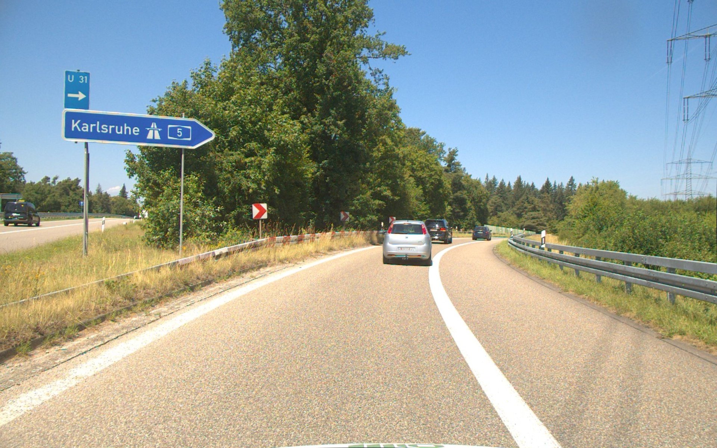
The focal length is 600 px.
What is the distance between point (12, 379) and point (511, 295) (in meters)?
9.28

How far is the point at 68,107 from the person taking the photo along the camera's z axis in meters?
16.5

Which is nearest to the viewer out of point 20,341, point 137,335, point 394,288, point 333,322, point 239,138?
point 20,341

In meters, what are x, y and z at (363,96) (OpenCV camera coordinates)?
(-0.03, -6.37, 32.65)

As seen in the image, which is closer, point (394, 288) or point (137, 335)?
point (137, 335)

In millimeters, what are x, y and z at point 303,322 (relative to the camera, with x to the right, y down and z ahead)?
(-846, 1345, 8319)

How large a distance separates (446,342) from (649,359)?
2301 mm

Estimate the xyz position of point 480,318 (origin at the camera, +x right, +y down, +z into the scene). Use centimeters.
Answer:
(179, 144, 929)

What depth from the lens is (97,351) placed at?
6338 mm

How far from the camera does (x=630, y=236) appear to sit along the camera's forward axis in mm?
23878

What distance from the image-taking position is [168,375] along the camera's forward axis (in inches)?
215

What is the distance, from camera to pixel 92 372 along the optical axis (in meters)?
5.59

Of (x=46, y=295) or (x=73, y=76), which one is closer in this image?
(x=46, y=295)

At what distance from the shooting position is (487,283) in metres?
14.5

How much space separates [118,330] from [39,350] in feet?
3.57

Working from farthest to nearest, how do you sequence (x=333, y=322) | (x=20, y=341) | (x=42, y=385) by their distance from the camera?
(x=333, y=322) → (x=20, y=341) → (x=42, y=385)

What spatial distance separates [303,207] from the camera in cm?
3234

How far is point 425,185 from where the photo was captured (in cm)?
7836

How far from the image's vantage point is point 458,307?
1033 centimetres

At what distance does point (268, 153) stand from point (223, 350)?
70.2 feet

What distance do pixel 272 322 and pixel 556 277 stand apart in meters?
10.1

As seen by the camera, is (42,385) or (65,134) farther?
(65,134)

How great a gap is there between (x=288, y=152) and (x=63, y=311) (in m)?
20.5
